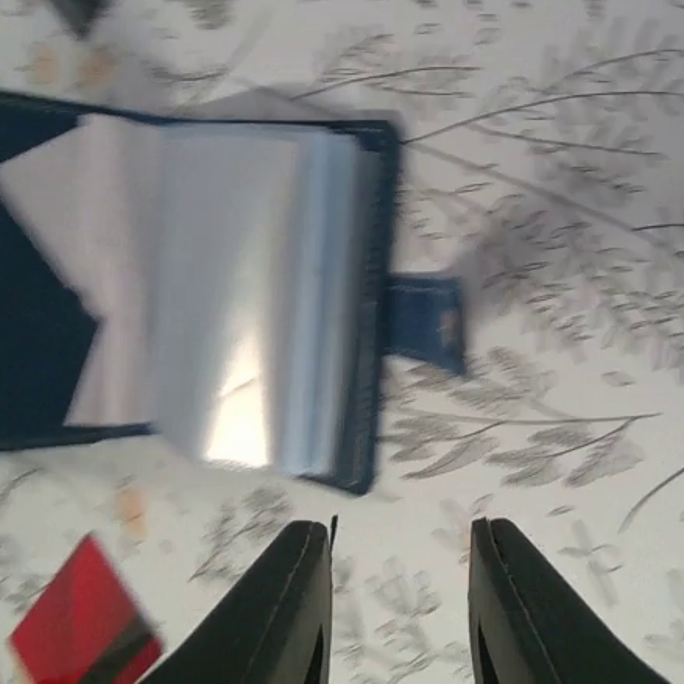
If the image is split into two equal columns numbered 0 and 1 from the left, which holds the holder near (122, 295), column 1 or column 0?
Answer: column 0
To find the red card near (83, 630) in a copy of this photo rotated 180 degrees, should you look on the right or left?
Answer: right
